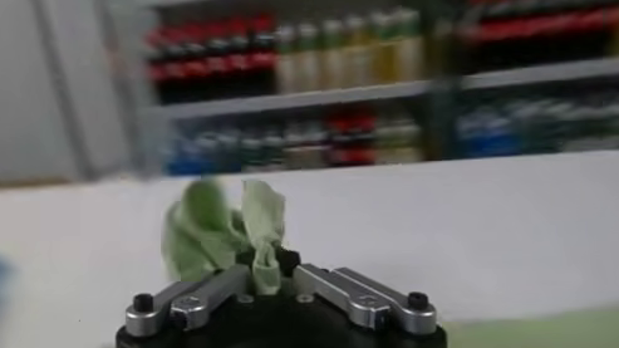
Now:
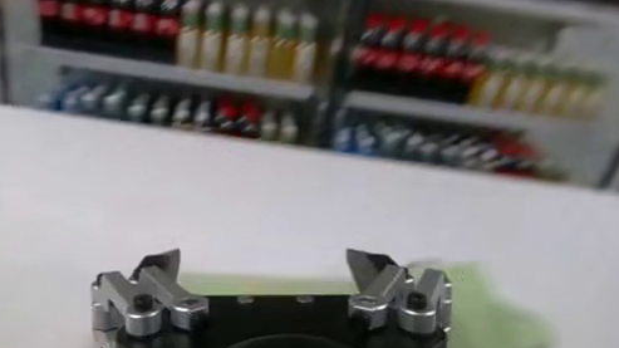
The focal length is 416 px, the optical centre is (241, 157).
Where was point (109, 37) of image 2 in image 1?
[215, 82]
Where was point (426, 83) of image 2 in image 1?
[557, 43]
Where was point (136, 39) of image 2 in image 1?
[238, 78]
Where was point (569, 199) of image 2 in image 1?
out of view
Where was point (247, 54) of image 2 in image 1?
[349, 65]
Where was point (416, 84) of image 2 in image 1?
[545, 48]
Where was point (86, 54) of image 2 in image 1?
[198, 104]
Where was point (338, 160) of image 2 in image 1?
[492, 164]
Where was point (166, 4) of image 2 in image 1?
[259, 38]
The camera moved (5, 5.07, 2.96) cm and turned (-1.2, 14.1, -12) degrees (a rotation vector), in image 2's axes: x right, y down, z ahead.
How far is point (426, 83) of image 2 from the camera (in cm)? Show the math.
Same point in image 1: (557, 43)
Lens distortion: small
Without the rotation = (557, 43) rotated by (1.2, -14.1, 12) degrees = (434, 100)
Disparity in y = 100 − 83 = 17 px
Pixels from centre = 100 − 157 = -57 px
Depth = (focal length × move down − pixels from centre × move ahead) ÷ disparity = (416 × 5.07 − (-57) × 2.96) ÷ 17 = (2109.12 − (-168.72)) ÷ 17 = 2277.84 ÷ 17 = 134.0 cm
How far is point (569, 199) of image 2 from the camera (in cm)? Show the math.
Same point in image 1: out of view, so can't triangulate
Depth by eye ≈ 61.5 cm
